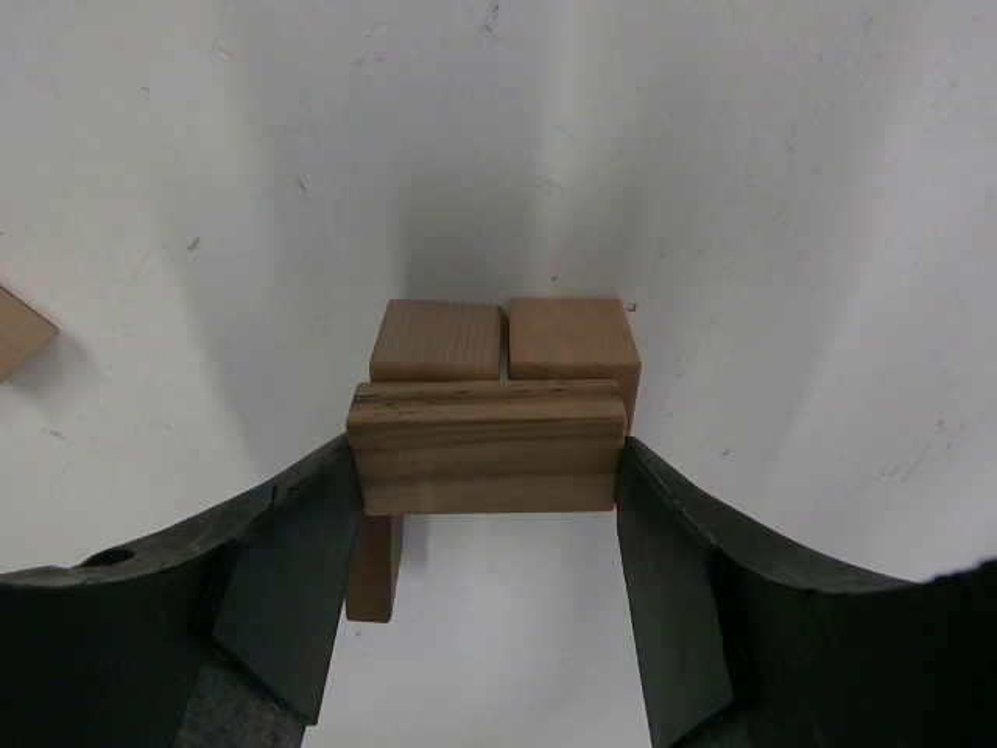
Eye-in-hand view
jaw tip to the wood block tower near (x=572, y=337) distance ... 0.033 metres
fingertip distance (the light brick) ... 0.019 metres
